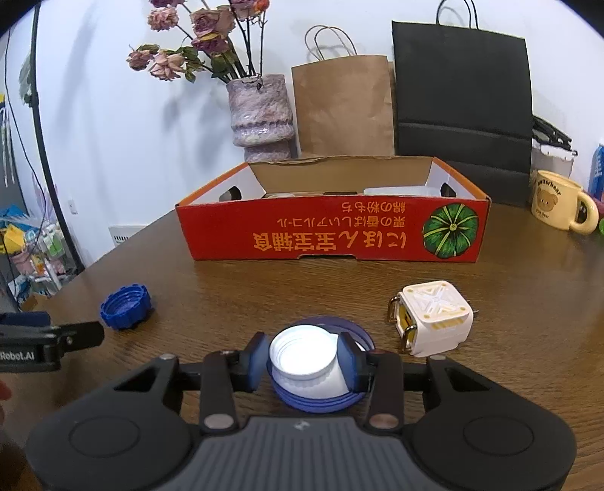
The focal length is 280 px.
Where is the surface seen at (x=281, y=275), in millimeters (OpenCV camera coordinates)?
(-22, 2, 276)

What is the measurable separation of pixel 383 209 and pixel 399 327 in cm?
11.1

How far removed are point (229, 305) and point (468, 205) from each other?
0.238 meters

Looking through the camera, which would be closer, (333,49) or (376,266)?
(376,266)

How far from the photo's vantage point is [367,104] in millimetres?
449

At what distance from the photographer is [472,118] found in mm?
356

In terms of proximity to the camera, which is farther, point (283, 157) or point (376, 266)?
point (283, 157)

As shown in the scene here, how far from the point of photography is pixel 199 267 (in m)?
0.306

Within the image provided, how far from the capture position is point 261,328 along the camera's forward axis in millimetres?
213

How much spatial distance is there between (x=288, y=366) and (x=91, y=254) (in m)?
1.692

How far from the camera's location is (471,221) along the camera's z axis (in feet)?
0.759

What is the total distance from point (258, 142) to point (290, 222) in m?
0.326

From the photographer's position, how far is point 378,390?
71 mm

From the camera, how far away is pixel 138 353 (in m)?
0.196

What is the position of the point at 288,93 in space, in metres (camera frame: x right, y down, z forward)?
(-0.033, -0.407, 0.542)

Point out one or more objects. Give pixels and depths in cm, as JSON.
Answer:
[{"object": "blue-rimmed lid", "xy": [321, 400], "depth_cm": 12.6}, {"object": "white cap", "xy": [302, 355], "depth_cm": 13.0}, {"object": "desk", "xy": [264, 287], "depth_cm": 26.0}]

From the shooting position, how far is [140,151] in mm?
778

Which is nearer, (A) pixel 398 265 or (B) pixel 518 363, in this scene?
(B) pixel 518 363
